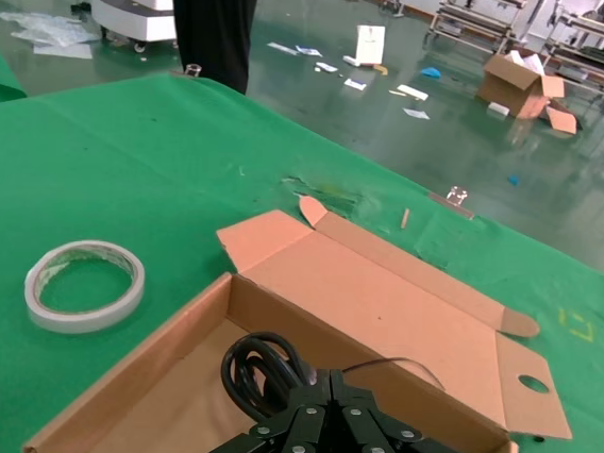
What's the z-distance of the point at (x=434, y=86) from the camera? That's 3.984 m.
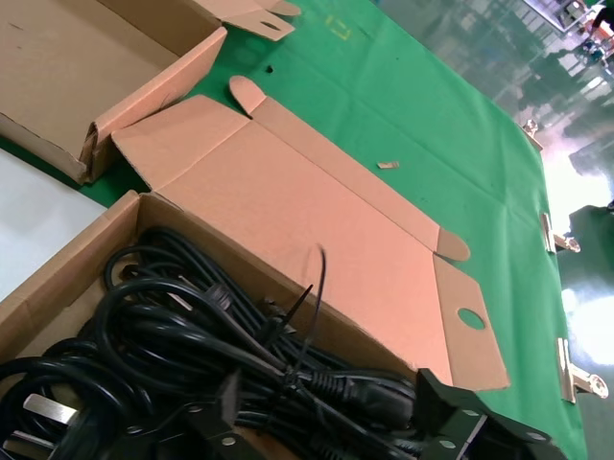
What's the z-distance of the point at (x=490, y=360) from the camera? That's 0.290 m.
